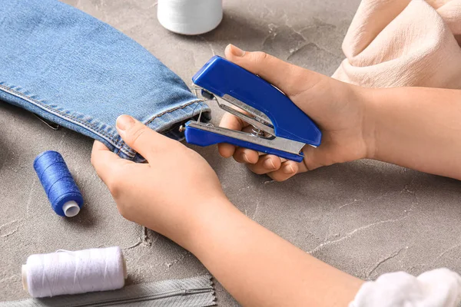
the white thread spool at (x=74, y=272) camera range (millimeters) = 612
the spot at (x=270, y=7) vs the spot at (x=24, y=107) nearer camera = spot at (x=24, y=107)
lens-to-blue thread spool at (x=58, y=183) distance (millimeters) = 668
the spot at (x=24, y=83) depth value (millimeters) = 736
